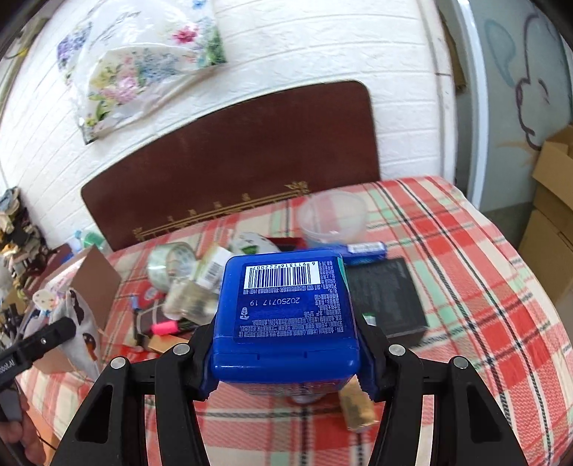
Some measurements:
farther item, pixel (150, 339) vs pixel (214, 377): pixel (150, 339)
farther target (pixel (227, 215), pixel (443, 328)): pixel (227, 215)
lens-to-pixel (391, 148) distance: 49 centimeters
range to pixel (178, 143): 45 centimeters
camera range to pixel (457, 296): 22 centimeters
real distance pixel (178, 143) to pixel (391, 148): 50 centimeters
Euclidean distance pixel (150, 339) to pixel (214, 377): 31 centimeters
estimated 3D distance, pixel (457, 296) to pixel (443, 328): 5 centimeters
